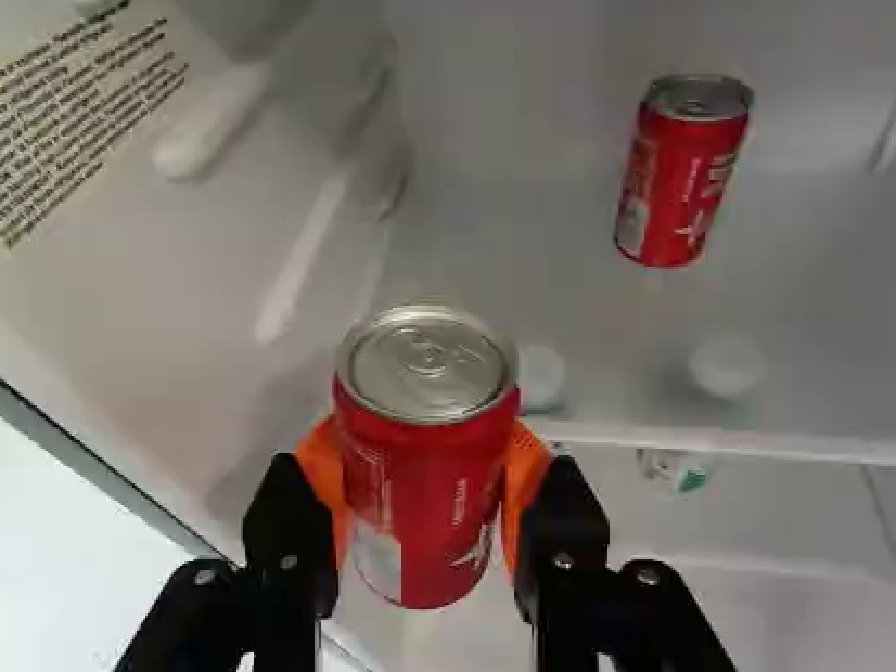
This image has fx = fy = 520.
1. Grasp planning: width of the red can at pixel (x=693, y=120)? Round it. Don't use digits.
five centimetres
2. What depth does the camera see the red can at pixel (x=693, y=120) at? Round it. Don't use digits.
twenty-seven centimetres
